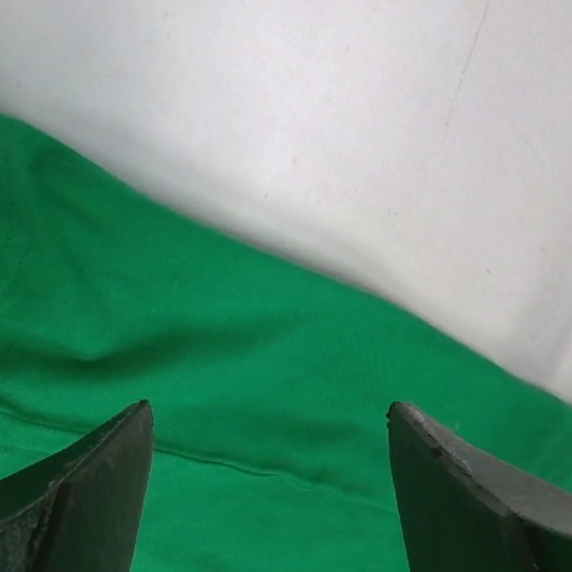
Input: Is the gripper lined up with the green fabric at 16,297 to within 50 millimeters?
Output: No
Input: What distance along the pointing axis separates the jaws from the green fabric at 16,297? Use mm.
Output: 45 millimeters
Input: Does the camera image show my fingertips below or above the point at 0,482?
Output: Above
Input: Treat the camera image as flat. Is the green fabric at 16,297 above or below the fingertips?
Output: Above
